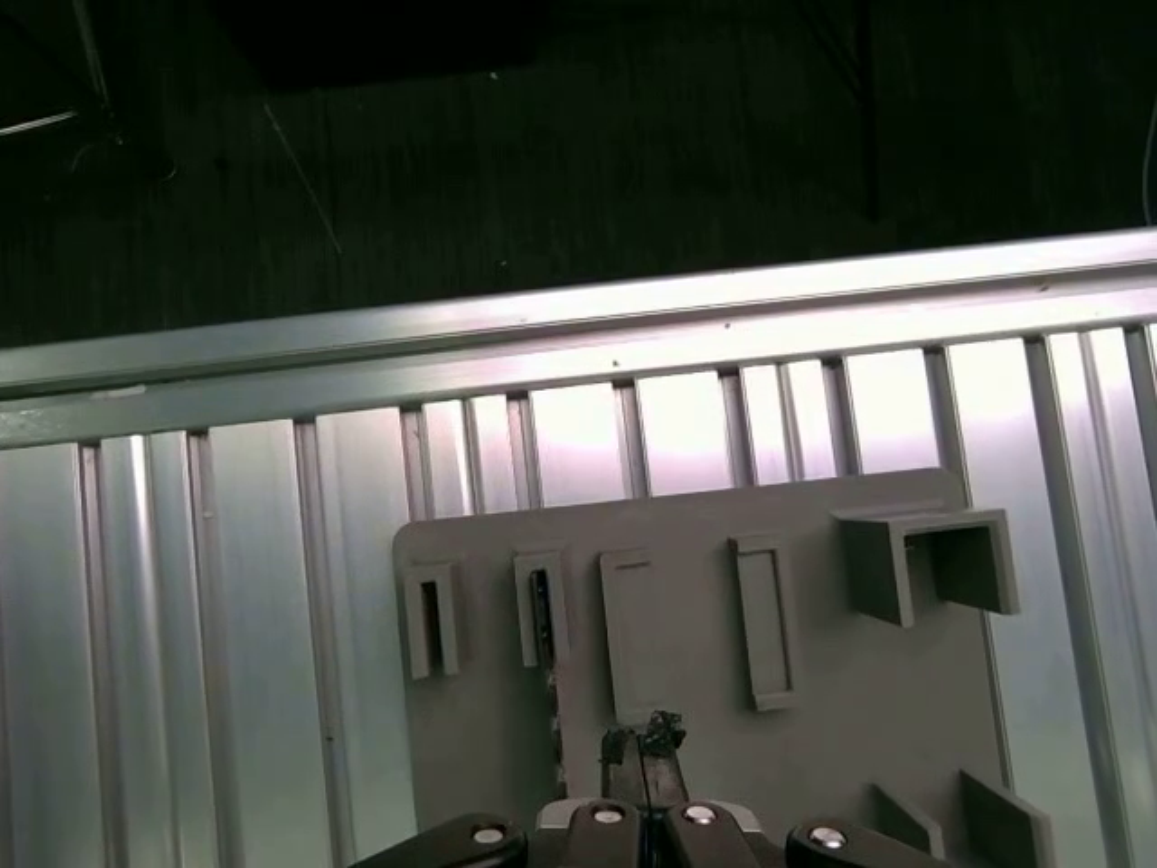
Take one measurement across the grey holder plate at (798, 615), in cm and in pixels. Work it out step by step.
True span ≈ 20.8 cm
Opposite edges: (411, 721), (990, 667)
Span in the image = √((990 − 411)² + (721 − 667)²) = 582 px
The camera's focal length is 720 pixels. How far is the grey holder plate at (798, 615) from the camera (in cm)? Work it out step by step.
Distance = focal length × true span / span in the image = 720 × 20.8 / 582 = 25.7 cm
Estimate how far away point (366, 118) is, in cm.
109.0
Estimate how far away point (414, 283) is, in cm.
106.6
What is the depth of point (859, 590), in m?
0.25
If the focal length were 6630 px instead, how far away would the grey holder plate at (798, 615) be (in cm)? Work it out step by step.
Distance = focal length × true span / span in the image = 6630 × 20.8 / 582 = 236.9 cm
